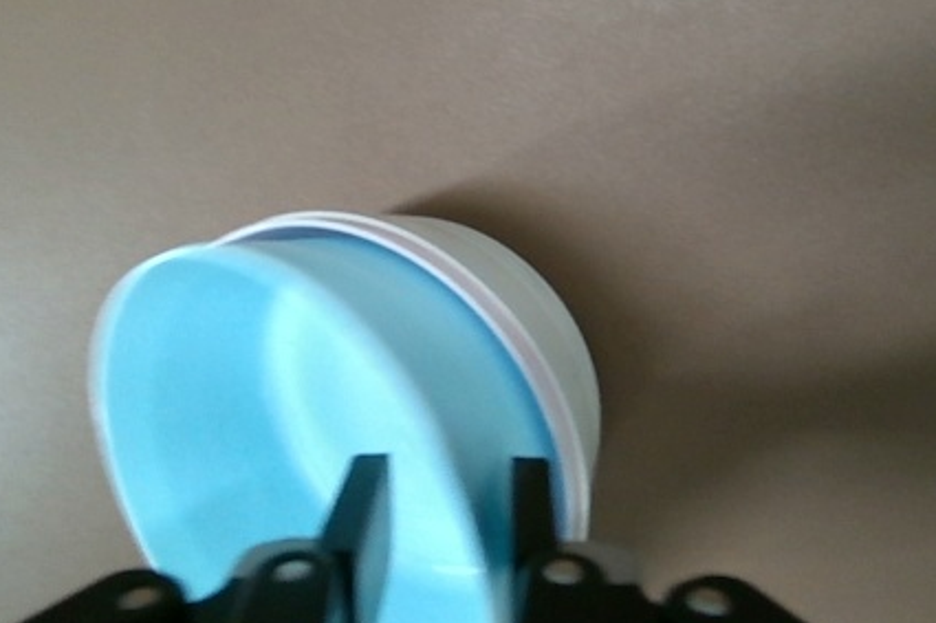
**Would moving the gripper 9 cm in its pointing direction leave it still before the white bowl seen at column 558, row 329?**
nope

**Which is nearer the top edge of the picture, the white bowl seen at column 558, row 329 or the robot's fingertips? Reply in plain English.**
The white bowl seen at column 558, row 329 is closer to the top edge than the robot's fingertips.

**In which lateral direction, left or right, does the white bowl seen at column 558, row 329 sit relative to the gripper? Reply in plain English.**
The white bowl seen at column 558, row 329 lies to the gripper's right.

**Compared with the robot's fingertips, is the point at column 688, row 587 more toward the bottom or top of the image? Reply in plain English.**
The point at column 688, row 587 is closer to the bottom edge than the robot's fingertips.

